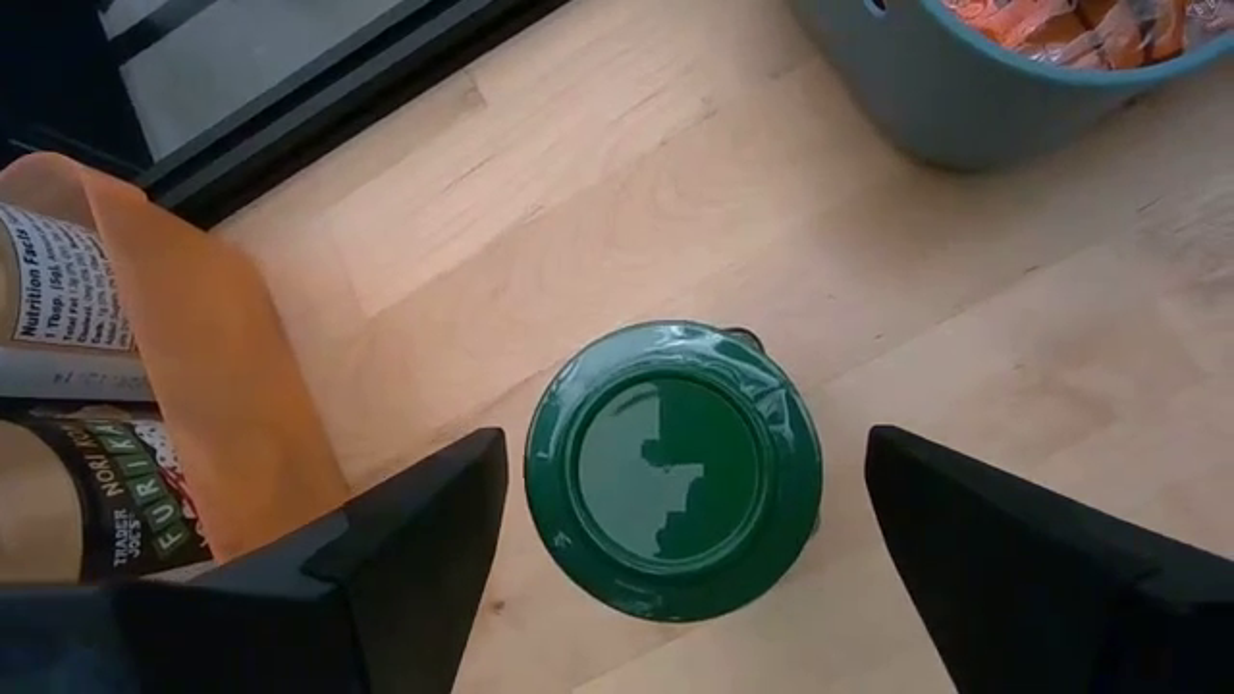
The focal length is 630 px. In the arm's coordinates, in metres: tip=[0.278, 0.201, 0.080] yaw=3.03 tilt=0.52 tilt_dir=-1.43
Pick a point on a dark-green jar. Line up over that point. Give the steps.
Dark-green jar: pixel (673, 469)
Going straight down, the gripper lands at: (679, 461)
Offset right in the image ≈ 0.001 m
Offset up in the image ≈ 0.000 m
Image right, in the arm's axes = (cos(yaw), sin(yaw)) = (cos(3.03), sin(3.03)) = (-0.994, 0.111)
Image up, in the arm's axes = (-sin(yaw), cos(yaw)) = (-0.111, -0.994)
Move = offset right * image right + offset up * image up = 0.001 * (-0.994, 0.111) + 0.000 * (-0.111, -0.994) = (-0.001, 0.000) m
New position = tip + move = (0.278, 0.201) + (-0.001, 0.000) = (0.277, 0.201) m
Distance to move = sqrt((-0.001)^2 + 0.000^2) = 0.001 m
Lined up to begin with (within 0.02 m)? 0.001 < 0.02, so yes
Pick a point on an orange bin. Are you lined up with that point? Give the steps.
Orange bin: pixel (193, 367)
Going straight down, the gripper lands at: (679, 461)
Offset right in the image ≈ -0.137 m
Offset up in the image ≈ 0.026 m
Image right, in the arm's axes = (cos(yaw), sin(yaw)) = (cos(3.03), sin(3.03)) = (-0.994, 0.111)
Image up, in the arm's axes = (-sin(yaw), cos(yaw)) = (-0.111, -0.994)
Move = offset right * image right + offset up * image up = -0.137 * (-0.994, 0.111) + 0.026 * (-0.111, -0.994) = (0.133, -0.041) m
New position = tip + move = (0.278, 0.201) + (0.133, -0.041) = (0.411, 0.160) m
Distance to move = sqrt(0.133^2 + (-0.041)^2) = 0.139 m
Lined up (within 0.02 m)? 0.139 >= 0.02, so no
